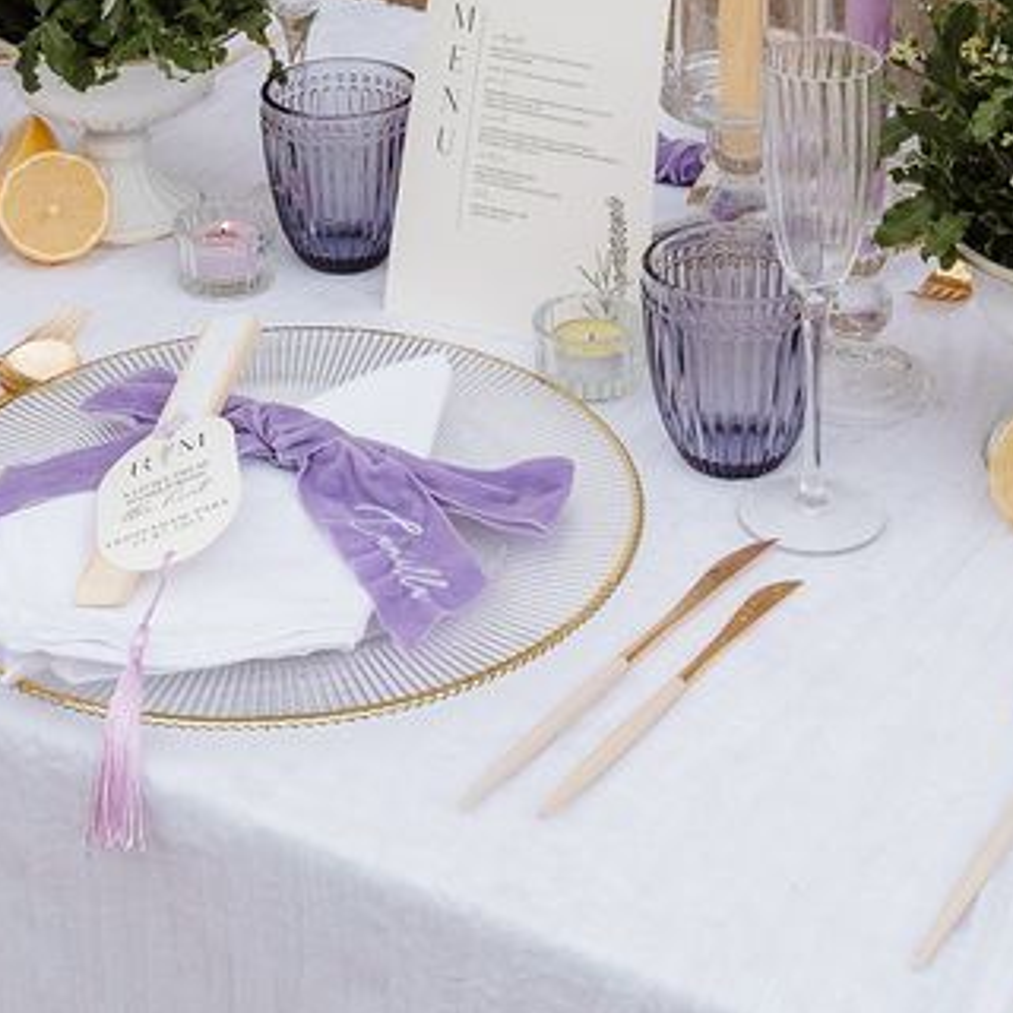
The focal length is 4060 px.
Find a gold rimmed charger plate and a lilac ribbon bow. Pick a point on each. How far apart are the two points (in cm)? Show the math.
Gold rimmed charger plate: at (333, 675), depth ~ 172.1 cm
Lilac ribbon bow: at (337, 495), depth ~ 181.3 cm
Gap across the image ~ 6.7 cm
Depth gap = 181.3 - 172.1 = 9.2 cm
Total distance = sqrt(gap across the image**2 + depth gap**2) = sqrt(6.7**2 + 9.2**2) = 11.4 cm
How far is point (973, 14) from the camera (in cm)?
187.4
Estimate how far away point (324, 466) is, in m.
1.83
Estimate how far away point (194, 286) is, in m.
2.08
